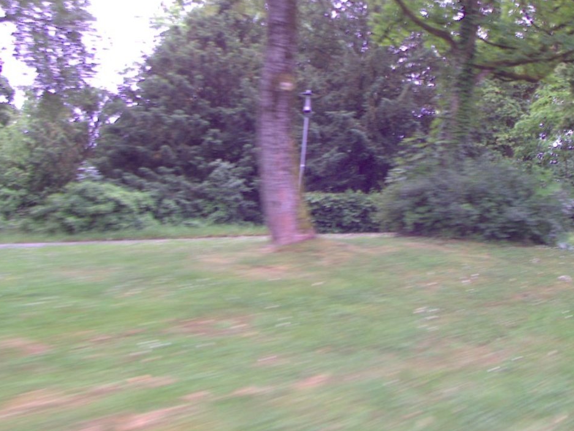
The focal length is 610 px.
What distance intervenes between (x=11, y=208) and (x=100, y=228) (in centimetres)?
1369

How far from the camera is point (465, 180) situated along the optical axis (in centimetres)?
990

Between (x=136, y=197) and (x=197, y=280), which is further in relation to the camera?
(x=136, y=197)

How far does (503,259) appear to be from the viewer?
814cm

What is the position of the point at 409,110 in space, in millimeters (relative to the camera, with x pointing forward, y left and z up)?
(19433, -3964, 3251)

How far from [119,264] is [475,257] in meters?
4.59

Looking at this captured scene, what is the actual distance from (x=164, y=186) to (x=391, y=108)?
24.4 ft

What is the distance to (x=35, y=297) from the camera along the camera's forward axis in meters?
5.54

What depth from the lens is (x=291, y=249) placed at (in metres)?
7.92

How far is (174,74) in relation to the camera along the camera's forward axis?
19934 mm

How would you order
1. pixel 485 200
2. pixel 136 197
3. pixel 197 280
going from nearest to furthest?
pixel 197 280, pixel 485 200, pixel 136 197

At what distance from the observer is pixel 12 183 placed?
28.8 meters

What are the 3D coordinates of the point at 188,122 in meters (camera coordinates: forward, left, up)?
(20.77, 3.34, 3.07)

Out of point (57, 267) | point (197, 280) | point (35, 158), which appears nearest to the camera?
point (197, 280)

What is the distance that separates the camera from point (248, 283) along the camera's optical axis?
6368 millimetres

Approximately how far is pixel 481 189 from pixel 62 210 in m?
11.7

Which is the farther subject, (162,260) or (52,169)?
(52,169)

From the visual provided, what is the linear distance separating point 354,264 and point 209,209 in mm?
12043

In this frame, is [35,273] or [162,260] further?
[162,260]

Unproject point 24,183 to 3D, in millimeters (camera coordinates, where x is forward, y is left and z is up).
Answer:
(30774, 13116, 1546)

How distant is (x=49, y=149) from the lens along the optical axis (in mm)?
27567

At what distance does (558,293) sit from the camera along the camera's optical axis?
22.2 feet

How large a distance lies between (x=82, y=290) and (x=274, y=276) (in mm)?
1994
